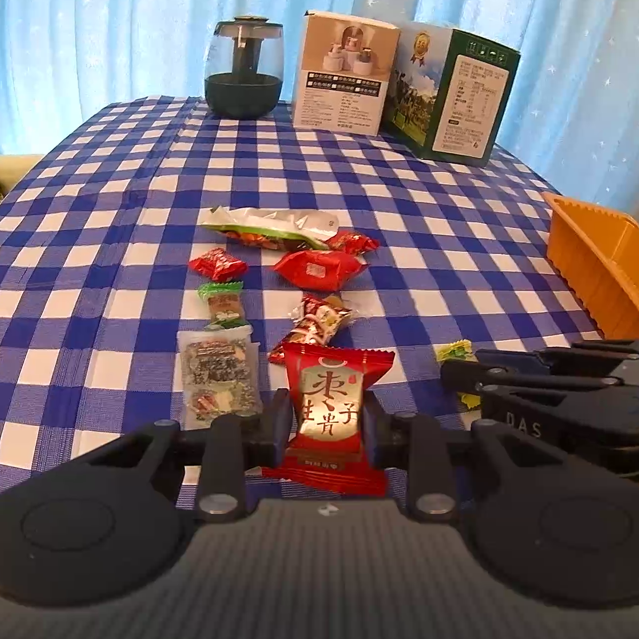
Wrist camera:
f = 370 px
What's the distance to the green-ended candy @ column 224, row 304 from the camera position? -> 22.8 cm.
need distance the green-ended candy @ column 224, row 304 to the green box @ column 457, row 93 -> 42.8 cm.
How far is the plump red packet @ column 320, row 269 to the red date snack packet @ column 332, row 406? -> 13.1 cm.
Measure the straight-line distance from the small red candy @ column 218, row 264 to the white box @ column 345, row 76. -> 38.7 cm.
